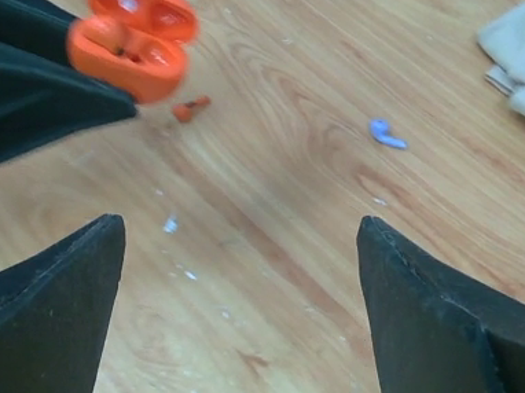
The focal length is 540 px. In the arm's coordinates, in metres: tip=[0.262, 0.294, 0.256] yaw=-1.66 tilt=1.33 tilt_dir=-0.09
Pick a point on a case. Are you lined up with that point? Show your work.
Case: pixel (132, 37)
Going straight down, the gripper lands at: (257, 345)
Gap right in the image ≈ -0.048 m
Gap up in the image ≈ 0.094 m
Image right, in the arm's axes = (cos(yaw), sin(yaw)) = (cos(-1.66), sin(-1.66)) = (-0.089, -0.996)
Image up, in the arm's axes = (-sin(yaw), cos(yaw)) = (0.996, -0.089)
Move = gap right · image right + gap up · image up = -0.048 · (-0.089, -0.996) + 0.094 · (0.996, -0.089) = (0.098, 0.039) m
Target = tip + move = (0.262, 0.294) + (0.098, 0.039) = (0.360, 0.333) m
Length of the move = √(0.098² + 0.039²) = 0.105 m
Lined up (within 0.02 m)? 0.105 ≥ 0.02, so no
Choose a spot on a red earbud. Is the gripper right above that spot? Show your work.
Red earbud: pixel (188, 110)
Going straight down, the gripper lands at: (257, 345)
Gap right in the image ≈ -0.057 m
Gap up in the image ≈ 0.184 m
Image right, in the arm's axes = (cos(yaw), sin(yaw)) = (cos(-1.66), sin(-1.66)) = (-0.089, -0.996)
Image up, in the arm's axes = (-sin(yaw), cos(yaw)) = (0.996, -0.089)
Move = gap right · image right + gap up · image up = -0.057 · (-0.089, -0.996) + 0.184 · (0.996, -0.089) = (0.188, 0.040) m
Target = tip + move = (0.262, 0.294) + (0.188, 0.040) = (0.450, 0.334) m
Length of the move = √(0.188² + 0.040²) = 0.192 m
Lined up (within 0.02 m)? 0.192 ≥ 0.02, so no
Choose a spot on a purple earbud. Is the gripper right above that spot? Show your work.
Purple earbud: pixel (386, 135)
Going straight down, the gripper lands at: (257, 345)
Gap right in the image ≈ 0.104 m
Gap up in the image ≈ 0.161 m
Image right, in the arm's axes = (cos(yaw), sin(yaw)) = (cos(-1.66), sin(-1.66)) = (-0.089, -0.996)
Image up, in the arm's axes = (-sin(yaw), cos(yaw)) = (0.996, -0.089)
Move = gap right · image right + gap up · image up = 0.104 · (-0.089, -0.996) + 0.161 · (0.996, -0.089) = (0.151, -0.118) m
Target = tip + move = (0.262, 0.294) + (0.151, -0.118) = (0.413, 0.176) m
Length of the move = √(0.151² + (-0.118)²) = 0.192 m
Lined up (within 0.02 m)? 0.192 ≥ 0.02, so no
